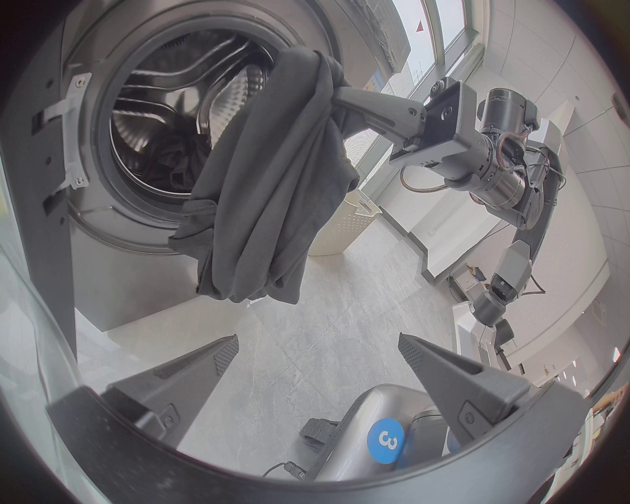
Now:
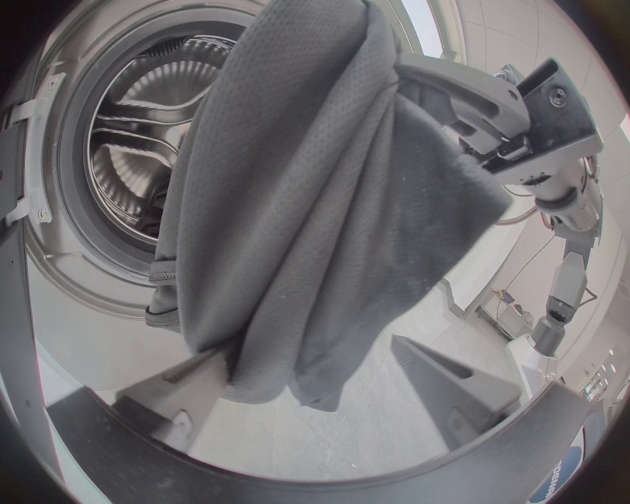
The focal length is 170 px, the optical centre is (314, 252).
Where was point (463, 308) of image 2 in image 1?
[434, 275]
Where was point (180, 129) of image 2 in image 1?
[177, 93]
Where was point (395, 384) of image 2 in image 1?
[358, 327]
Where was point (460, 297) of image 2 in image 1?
[433, 264]
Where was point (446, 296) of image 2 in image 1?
[422, 262]
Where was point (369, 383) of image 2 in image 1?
[335, 321]
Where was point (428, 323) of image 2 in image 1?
[398, 282]
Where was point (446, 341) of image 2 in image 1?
[412, 301]
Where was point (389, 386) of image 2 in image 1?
[352, 327]
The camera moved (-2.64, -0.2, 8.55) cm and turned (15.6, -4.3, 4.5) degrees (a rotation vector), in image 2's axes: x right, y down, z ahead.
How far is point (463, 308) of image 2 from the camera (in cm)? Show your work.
In image 1: (434, 275)
Lens distortion: too large to triangulate
Depth: about 129.7 cm
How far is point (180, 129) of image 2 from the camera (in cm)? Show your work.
In image 1: (177, 93)
Lens distortion: too large to triangulate
Depth: about 26.0 cm
